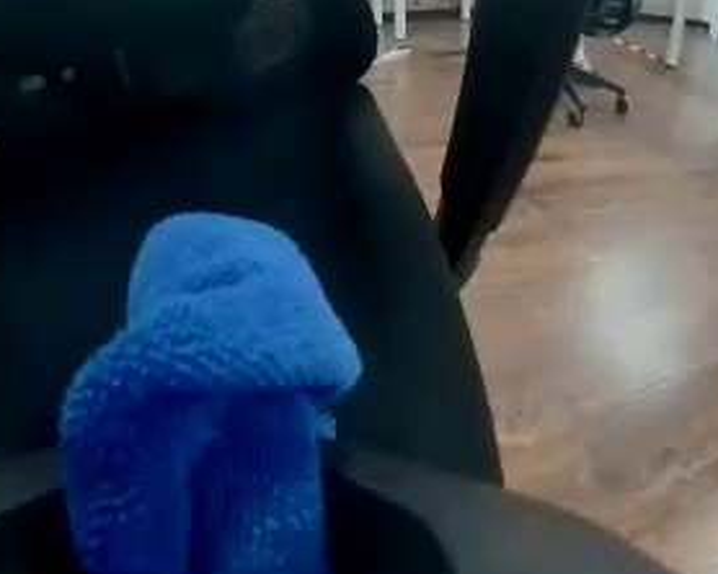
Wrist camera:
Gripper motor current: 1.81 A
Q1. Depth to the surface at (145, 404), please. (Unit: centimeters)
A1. about 5.5 cm

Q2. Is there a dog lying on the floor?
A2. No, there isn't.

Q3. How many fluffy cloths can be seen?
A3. Just one

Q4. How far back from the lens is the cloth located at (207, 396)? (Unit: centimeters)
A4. about 6.1 cm

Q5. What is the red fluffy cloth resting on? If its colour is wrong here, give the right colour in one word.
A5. Blue

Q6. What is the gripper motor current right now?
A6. 1.81 A

